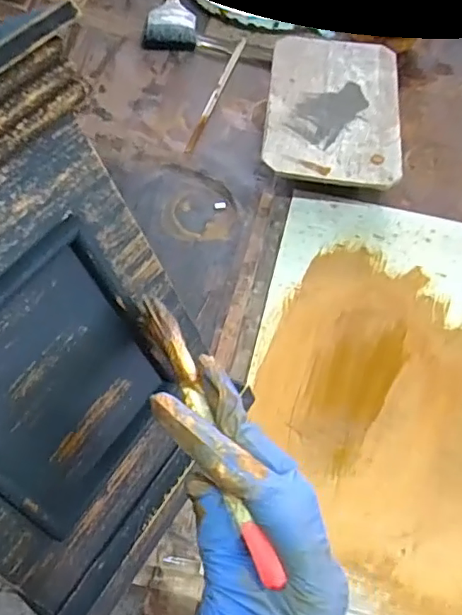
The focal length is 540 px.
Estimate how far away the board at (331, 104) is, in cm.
65.9
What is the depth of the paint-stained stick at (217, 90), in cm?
74.3
